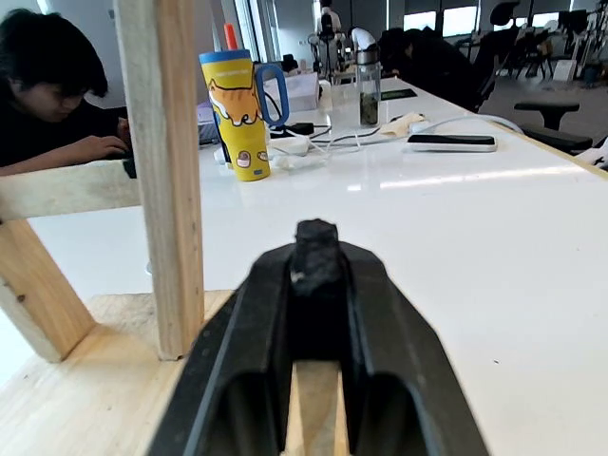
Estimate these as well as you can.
The camera sees the surface at (449,374) at a depth of 2.2 inches.
The camera sees the short dark-tipped crossbar at (316,249) at a depth of 3.2 inches.
The camera sees the surface at (49,112) at a depth of 31.4 inches.
The camera sees the surface at (582,237) at a depth of 10.5 inches.
The camera sees the surface at (95,391) at a depth of 6.3 inches.
